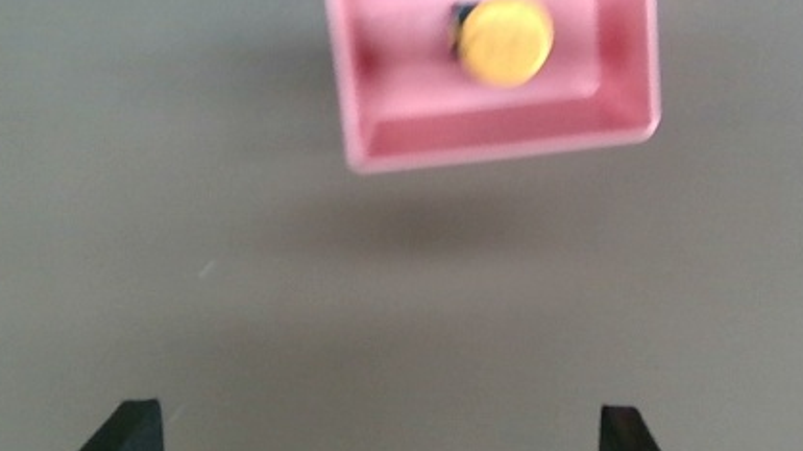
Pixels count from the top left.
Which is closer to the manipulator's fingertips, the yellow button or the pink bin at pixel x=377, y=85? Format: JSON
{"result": "yellow button"}

